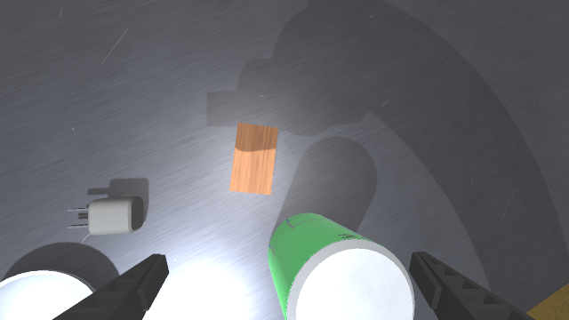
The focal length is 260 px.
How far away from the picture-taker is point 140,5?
9.20 inches

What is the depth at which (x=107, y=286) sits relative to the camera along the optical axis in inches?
3.48

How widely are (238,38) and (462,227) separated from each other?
0.301m

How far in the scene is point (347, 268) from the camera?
137mm

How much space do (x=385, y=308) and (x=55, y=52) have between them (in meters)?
0.315

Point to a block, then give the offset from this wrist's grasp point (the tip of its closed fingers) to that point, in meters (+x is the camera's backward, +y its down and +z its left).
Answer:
(253, 159), offset (-0.105, -0.043, 0.027)

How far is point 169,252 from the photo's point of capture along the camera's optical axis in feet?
0.740

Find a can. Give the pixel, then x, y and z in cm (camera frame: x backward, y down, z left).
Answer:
(336, 273), at (-13.6, 6.0, -2.7)

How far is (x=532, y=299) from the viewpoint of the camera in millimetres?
283

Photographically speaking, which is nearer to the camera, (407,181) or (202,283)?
(202,283)

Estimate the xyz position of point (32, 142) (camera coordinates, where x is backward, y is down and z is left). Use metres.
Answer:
(-0.213, -0.014, 0.209)

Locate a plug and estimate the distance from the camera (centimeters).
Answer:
[112,215], 19.4 centimeters

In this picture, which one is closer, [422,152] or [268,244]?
[268,244]

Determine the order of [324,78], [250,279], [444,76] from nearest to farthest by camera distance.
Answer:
[250,279]
[324,78]
[444,76]

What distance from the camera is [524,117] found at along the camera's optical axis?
0.295 m

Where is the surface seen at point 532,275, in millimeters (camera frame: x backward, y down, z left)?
(-284, 127, -274)

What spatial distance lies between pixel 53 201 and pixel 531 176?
1.566 feet

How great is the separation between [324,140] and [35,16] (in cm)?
27.5

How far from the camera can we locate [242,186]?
211mm

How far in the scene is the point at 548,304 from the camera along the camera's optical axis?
138.3 centimetres
